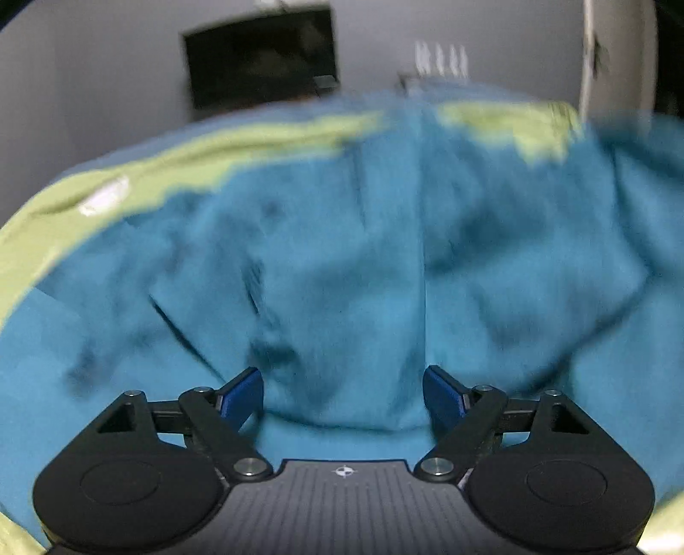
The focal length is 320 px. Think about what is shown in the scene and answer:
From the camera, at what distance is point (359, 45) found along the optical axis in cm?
132.2

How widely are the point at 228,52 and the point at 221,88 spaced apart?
0.21 m

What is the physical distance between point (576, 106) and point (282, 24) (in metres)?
1.86

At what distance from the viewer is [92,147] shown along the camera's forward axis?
148.6cm

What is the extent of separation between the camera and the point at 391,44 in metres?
1.32

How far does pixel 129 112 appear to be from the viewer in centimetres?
141.0

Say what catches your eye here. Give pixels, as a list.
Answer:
- teal garment (342, 264)

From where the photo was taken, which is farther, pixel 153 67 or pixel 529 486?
pixel 153 67

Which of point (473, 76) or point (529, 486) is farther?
point (473, 76)

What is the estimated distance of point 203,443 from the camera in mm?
69

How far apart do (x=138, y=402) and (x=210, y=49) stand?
184.4 cm

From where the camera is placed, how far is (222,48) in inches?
46.96

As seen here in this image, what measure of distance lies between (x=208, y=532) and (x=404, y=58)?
1917mm

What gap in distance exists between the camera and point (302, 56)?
1281 mm

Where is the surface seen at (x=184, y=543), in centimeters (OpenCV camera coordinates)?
(-2.7, 4.1, 3.5)

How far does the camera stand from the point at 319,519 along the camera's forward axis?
45 mm

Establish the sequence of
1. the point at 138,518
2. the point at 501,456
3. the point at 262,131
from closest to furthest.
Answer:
the point at 138,518 → the point at 501,456 → the point at 262,131

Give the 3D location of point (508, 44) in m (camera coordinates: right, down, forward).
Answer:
(0.934, -1.448, 1.228)
